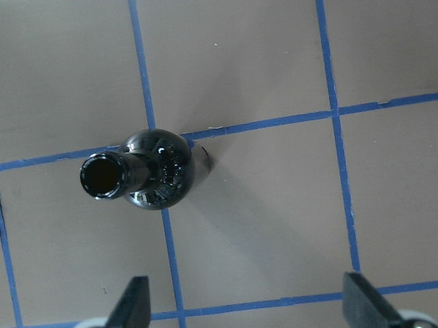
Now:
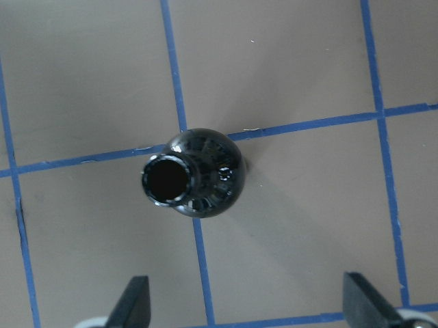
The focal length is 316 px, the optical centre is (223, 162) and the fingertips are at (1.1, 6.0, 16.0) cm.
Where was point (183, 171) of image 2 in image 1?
[118, 169]
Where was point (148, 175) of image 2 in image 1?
[85, 172]
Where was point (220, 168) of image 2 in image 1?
[168, 165]
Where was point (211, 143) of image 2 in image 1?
[163, 143]
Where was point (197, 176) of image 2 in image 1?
[139, 173]
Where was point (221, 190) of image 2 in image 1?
[171, 184]
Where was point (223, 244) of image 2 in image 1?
[190, 235]
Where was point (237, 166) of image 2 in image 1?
[186, 163]
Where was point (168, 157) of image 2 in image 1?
[102, 157]
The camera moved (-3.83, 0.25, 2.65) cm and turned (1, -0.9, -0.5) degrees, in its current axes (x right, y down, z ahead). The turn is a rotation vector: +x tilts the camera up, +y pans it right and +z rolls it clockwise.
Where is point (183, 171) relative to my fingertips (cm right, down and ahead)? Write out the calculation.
Same point in image 1: (118, 169)
Lens distortion: small
Without the rotation = (118, 169) rotated by (-1, 0.9, 0.5) degrees = (123, 174)
Parallax in x = 123 - 183 = -60 px
Pixels from centre = 123 - 223 = -100 px
Depth = (focal length * move right - pixels from centre * move ahead) / parallax = (316 * (-3.83) - (-100) * 2.65) / (-60) = (-1210.28 - (-265)) / (-60) = -945.28 / (-60) = 15.8 cm
Right of the camera = (x - centre x) * depth / focal length = (183 - 223) * 15.8 / 316 = -2.0 cm
Down from the camera = (y - centre y) * depth / focal length = (171 - 162) * 15.8 / 316 = 0.5 cm
Offset = (right, down, depth) - fingertips = (-2.0, 0.5, 15.8) - (1.1, 6.0, 16.0) = (-3.1, -5.5, -0.2) cm
Would closing now pinch that exact spot? no
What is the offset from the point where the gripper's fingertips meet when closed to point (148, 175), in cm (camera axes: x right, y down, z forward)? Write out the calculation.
Same point in image 1: (85, 172)
Lens distortion: small
Without the rotation = (85, 172) rotated by (-1, 0.9, 0.5) degrees = (91, 176)
Parallax in x = 91 - 148 = -57 px
Pixels from centre = 91 - 223 = -132 px
Depth = (focal length * move right - pixels from centre * move ahead) / parallax = (316 * (-3.83) - (-132) * 2.65) / (-57) = (-1210.28 - (-349.8)) / (-57) = -860.48 / (-57) = 15.1 cm
Right of the camera = (x - centre x) * depth / focal length = (148 - 223) * 15.1 / 316 = -3.6 cm
Down from the camera = (y - centre y) * depth / focal length = (175 - 162) * 15.1 / 316 = 0.6 cm
Offset = (right, down, depth) - fingertips = (-3.6, 0.6, 15.1) - (1.1, 6.0, 16.0) = (-4.7, -5.4, -0.9) cm
Would closing now pinch that exact spot? no
